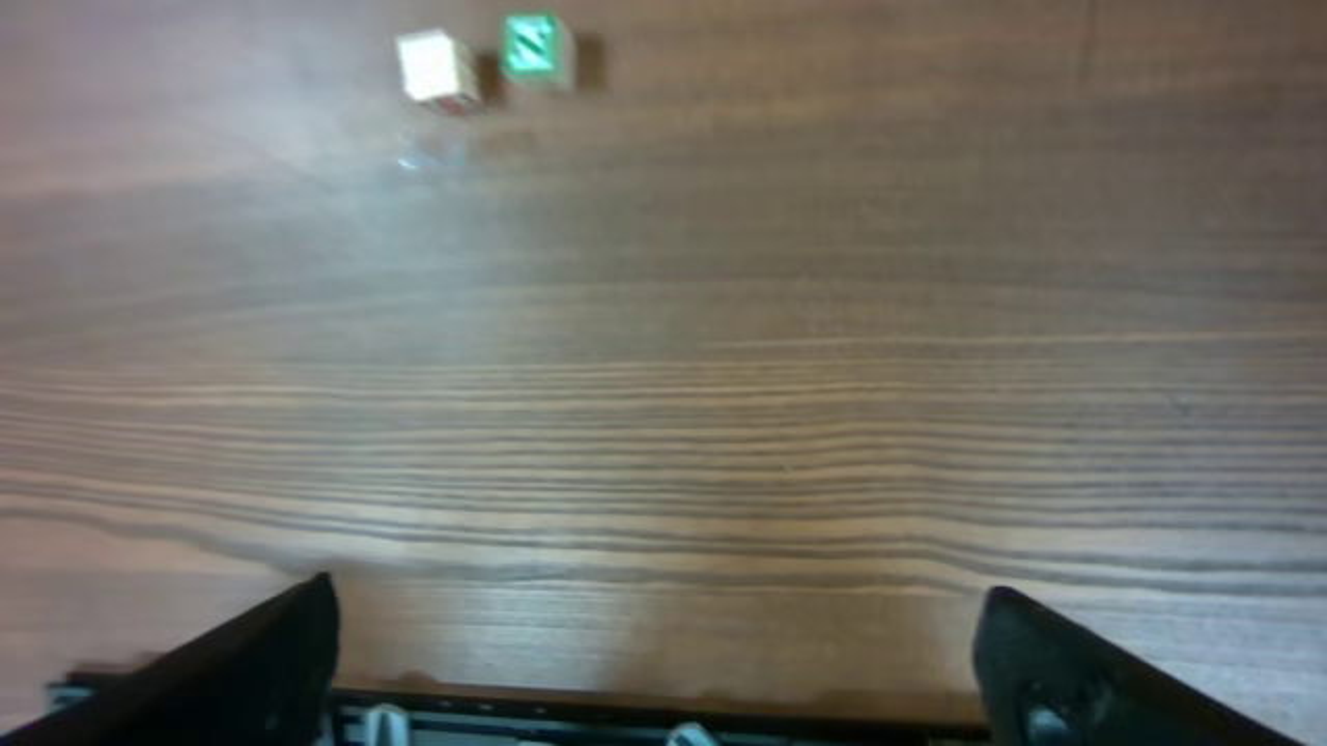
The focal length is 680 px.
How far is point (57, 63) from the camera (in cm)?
44.0
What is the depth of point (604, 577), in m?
0.419
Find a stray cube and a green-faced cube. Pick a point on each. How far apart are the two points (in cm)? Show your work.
Stray cube: at (440, 79), depth ≈ 36.4 cm
Green-faced cube: at (535, 38), depth ≈ 35.1 cm
Offset in the image plane ≈ 5.7 cm
Depth offset = 36.4 - 35.1 = 1.3 cm
Total distance = √(offset in the image plane² + depth offset²) = √(5.7² + 1.3²) = 5.8 cm
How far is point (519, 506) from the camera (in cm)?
42.2
